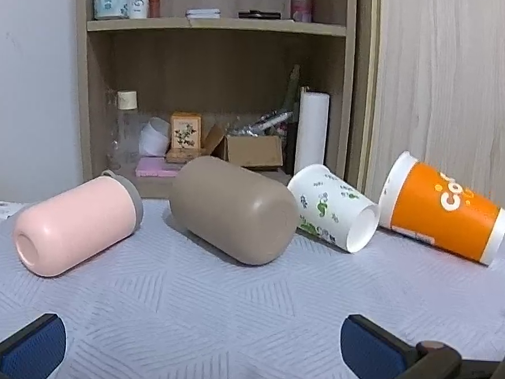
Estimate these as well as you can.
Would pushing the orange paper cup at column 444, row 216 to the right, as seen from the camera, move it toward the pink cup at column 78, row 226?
no
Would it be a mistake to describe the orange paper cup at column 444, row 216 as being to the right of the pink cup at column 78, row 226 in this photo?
no
